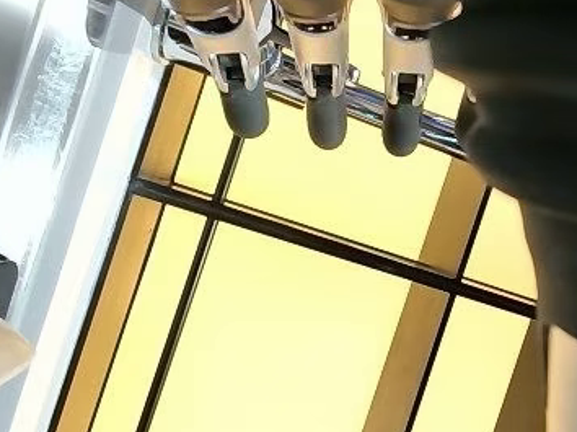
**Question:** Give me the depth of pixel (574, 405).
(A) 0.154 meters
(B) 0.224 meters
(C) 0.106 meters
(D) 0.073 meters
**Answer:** D

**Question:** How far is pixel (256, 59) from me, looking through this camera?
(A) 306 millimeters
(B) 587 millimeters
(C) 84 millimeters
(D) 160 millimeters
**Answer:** D

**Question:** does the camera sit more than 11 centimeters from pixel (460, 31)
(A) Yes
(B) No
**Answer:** B

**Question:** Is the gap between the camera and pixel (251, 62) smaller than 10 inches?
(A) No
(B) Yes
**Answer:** B

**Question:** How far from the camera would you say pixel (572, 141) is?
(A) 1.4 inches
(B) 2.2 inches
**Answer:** B

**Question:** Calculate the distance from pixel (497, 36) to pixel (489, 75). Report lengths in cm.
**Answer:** 0.5 centimeters

